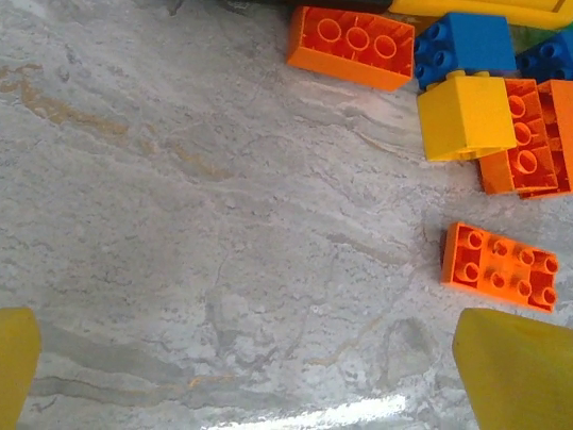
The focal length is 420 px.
On which side should I place a label so it sits over the yellow lego seen at <465, 115>, left or right? right
To drag the orange-red lego seen at <484, 264> toward the centre of the photo, which way should it be pulled, right or left? left
Compared with the orange brick seen at <366, 49>, which side edge of the frame is the yellow lego seen at <465, 115> closer to, left or right? right
Would pushing the orange-red lego seen at <484, 264> toward the orange brick seen at <366, 49> send it rightward in this image? no
If y increases upward from the bottom of the image, is the y of the orange-red lego seen at <484, 264> minus the y of the yellow lego seen at <465, 115> positive or negative? negative
